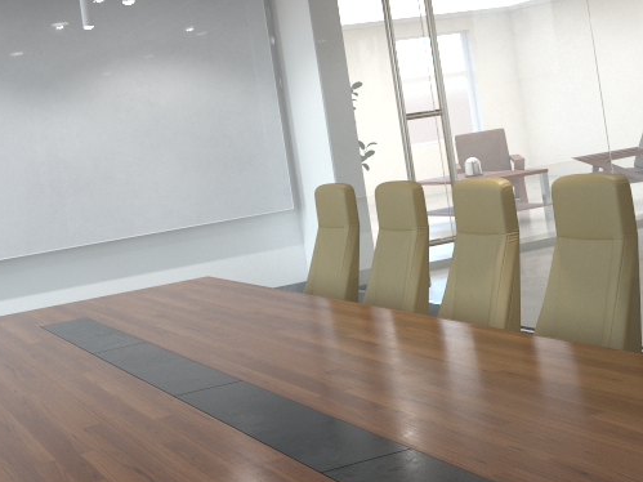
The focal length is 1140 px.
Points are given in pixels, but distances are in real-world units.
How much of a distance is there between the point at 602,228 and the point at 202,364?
5.50 ft

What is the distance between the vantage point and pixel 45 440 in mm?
3651

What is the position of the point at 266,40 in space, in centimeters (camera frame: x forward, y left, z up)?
(1144, 56, 203)

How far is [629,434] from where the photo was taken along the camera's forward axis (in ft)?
9.59

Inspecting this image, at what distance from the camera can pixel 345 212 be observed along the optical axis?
22.2 ft

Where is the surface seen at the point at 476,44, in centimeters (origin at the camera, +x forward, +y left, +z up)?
(837, -113, 144)

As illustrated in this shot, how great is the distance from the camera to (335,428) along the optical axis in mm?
3337

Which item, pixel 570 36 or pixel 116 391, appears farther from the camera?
pixel 570 36

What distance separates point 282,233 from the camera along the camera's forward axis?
1180cm

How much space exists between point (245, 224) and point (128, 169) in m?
1.42

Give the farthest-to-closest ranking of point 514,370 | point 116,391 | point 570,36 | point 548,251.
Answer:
1. point 548,251
2. point 570,36
3. point 116,391
4. point 514,370

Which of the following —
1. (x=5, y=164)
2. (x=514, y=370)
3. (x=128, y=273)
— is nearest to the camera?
(x=514, y=370)

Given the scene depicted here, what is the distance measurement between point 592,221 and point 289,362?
1.37m

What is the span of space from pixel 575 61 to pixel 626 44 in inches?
19.8

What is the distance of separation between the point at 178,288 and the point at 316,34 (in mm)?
4339

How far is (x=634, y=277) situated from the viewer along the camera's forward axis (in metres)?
4.58

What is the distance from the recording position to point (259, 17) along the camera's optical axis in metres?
11.4

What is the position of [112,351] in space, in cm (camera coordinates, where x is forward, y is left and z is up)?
(513, 94, -49)

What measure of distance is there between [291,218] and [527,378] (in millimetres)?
8298

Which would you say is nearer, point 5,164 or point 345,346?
point 345,346

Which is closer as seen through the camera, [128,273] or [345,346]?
[345,346]

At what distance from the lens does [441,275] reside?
9439 millimetres

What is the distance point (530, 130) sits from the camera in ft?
26.2
